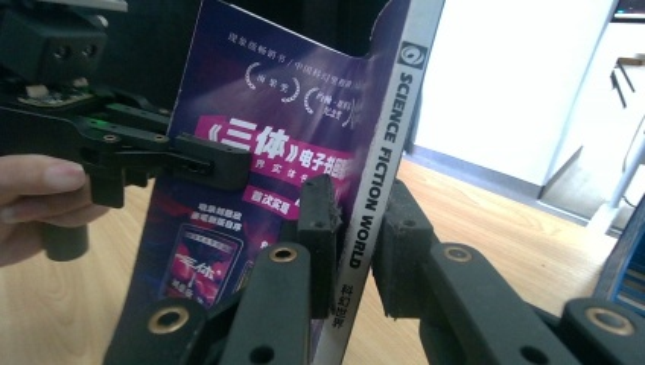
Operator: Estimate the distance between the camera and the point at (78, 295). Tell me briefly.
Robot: 0.313 meters, roughly.
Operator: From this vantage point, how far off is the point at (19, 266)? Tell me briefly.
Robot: Roughly 0.348 meters.
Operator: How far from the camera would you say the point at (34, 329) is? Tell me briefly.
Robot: The depth is 0.282 meters.
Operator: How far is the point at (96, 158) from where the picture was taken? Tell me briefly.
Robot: Looks like 0.168 meters.
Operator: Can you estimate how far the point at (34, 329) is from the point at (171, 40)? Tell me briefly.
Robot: Estimated: 1.056 meters.
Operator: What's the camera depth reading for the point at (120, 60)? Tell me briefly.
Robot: Somewhere near 1.040 meters.
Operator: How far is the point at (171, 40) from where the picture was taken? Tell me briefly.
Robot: Close to 1.108 meters.
